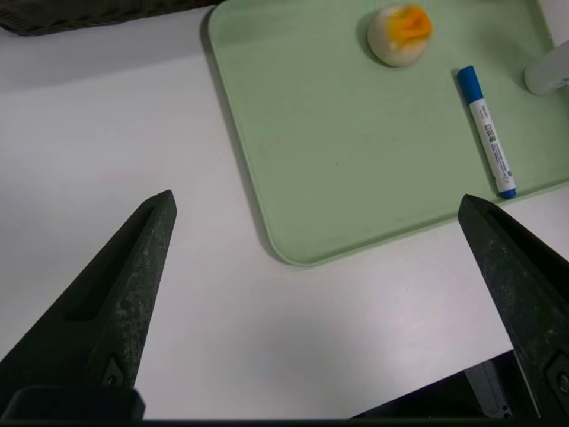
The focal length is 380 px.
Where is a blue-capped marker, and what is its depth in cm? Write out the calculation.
Location: (486, 130)
Edge pixels: (463, 67), (510, 198)
Apparent span = √((510 - 463)² + (198 - 67)²) = 139 px
Real span ≈ 14.6 cm
Distance from the camera = focal length × real span / apparent span = 380 × 14.6 / 139 = 39.9 cm
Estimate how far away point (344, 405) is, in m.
0.34
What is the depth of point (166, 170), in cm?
34.8
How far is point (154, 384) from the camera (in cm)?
32.0
